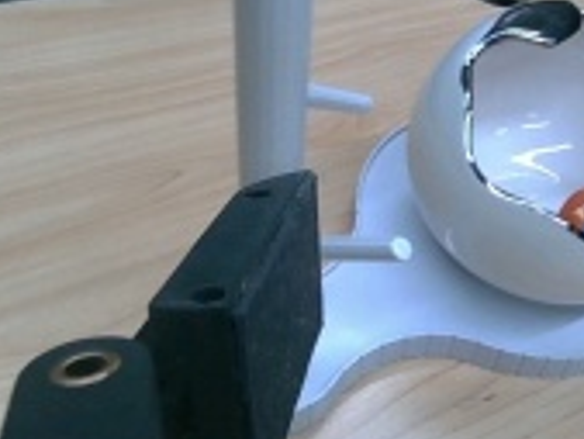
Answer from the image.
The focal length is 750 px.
which nearer the surface at [419, 413] or the surface at [67, 105]: surface at [419, 413]
estimated depth of the surface at [561, 292] (m): 0.285
relative depth the surface at [1, 43] wrt the surface at [530, 233] (m): 0.189
the surface at [520, 171] distance from viewpoint (m): 0.352
